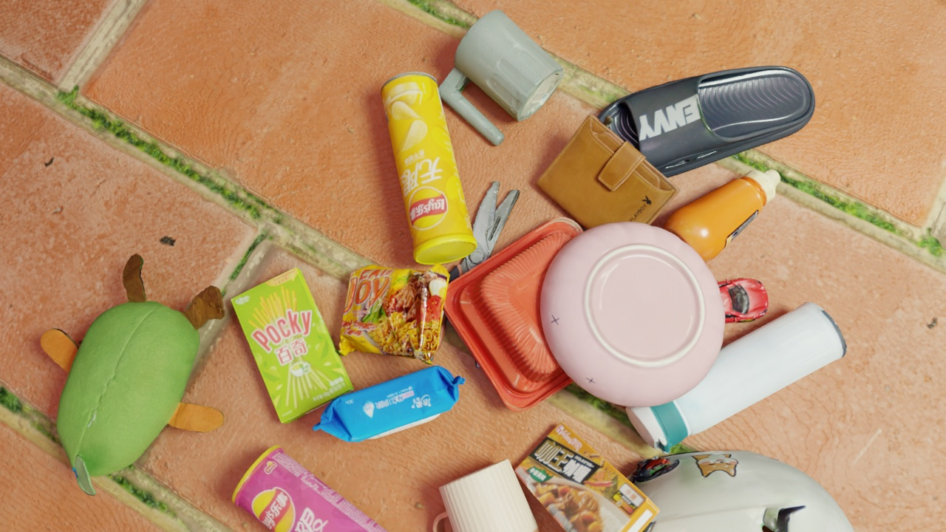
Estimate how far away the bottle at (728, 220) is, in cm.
75.3
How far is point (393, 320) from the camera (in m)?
0.717
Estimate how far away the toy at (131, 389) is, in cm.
74.0
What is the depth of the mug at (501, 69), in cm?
79.8
